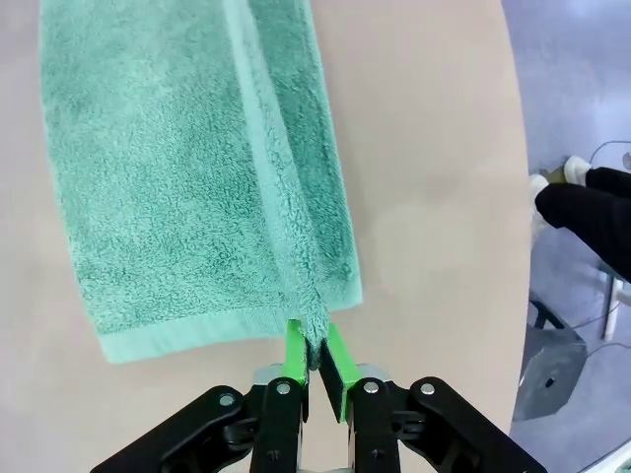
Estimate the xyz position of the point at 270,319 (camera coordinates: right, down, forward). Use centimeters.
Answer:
(-2.5, 4.1, 19.0)

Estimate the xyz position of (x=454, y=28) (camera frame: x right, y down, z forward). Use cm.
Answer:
(8.1, -12.8, 17.3)

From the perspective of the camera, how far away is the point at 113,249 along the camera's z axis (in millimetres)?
175

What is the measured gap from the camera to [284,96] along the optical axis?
17.1 centimetres

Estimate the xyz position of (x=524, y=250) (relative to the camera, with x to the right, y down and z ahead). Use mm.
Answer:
(137, 4, 209)

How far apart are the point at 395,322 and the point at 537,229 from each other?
3.847 ft

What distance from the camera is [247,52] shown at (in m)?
0.16

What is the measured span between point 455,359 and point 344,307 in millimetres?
91

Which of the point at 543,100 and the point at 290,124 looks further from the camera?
the point at 543,100

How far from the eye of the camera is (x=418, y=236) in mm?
200

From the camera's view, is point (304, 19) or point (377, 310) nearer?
point (304, 19)

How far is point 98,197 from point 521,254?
10.19 inches

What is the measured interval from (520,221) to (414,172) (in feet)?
0.27

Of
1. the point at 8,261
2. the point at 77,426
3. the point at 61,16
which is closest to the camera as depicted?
the point at 61,16

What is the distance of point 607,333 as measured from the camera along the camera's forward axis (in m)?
1.26

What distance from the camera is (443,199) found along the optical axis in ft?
0.64

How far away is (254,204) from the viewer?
0.18 metres

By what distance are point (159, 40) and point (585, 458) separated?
2.78m

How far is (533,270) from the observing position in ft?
3.89

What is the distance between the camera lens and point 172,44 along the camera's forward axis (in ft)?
0.51

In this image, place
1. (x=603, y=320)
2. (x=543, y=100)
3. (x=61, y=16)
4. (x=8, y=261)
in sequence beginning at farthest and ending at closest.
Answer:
(x=603, y=320) > (x=543, y=100) > (x=8, y=261) > (x=61, y=16)

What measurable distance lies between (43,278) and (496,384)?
1.089 ft
